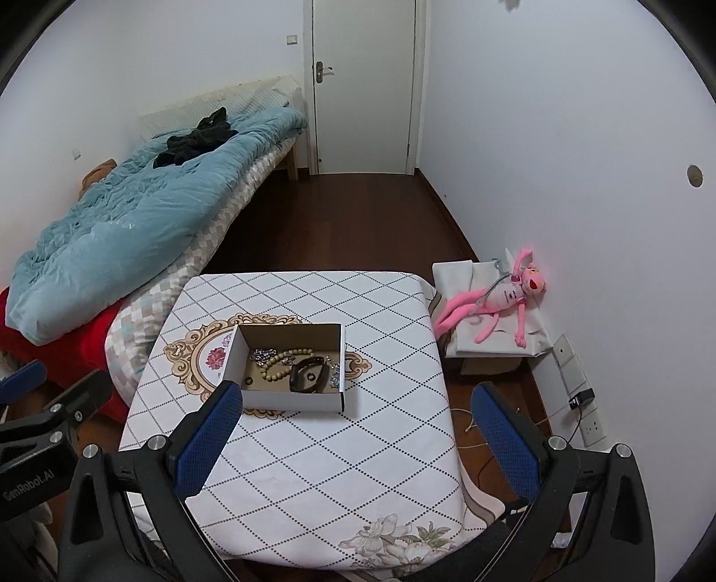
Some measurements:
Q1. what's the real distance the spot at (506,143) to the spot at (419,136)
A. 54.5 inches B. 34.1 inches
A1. A

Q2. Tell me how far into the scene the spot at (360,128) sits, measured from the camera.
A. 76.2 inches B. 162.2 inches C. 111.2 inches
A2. A

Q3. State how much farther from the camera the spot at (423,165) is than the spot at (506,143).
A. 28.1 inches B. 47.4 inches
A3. B

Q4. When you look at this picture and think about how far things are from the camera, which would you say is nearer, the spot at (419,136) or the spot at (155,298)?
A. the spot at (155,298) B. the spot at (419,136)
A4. A

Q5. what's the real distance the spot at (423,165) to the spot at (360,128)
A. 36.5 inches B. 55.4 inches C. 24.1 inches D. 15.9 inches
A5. C

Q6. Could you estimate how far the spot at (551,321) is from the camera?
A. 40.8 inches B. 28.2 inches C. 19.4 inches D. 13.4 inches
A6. B

